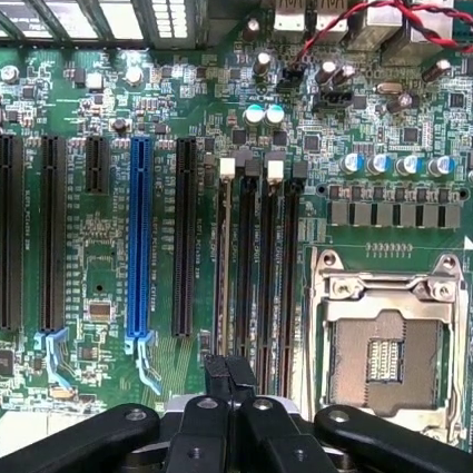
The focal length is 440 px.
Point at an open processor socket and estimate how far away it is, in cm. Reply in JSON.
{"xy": [387, 347], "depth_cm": 20.5}
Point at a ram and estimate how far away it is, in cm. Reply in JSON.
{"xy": [223, 264], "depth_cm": 20.6}
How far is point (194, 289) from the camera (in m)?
0.207
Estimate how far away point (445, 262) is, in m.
0.205
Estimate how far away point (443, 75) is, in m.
0.203
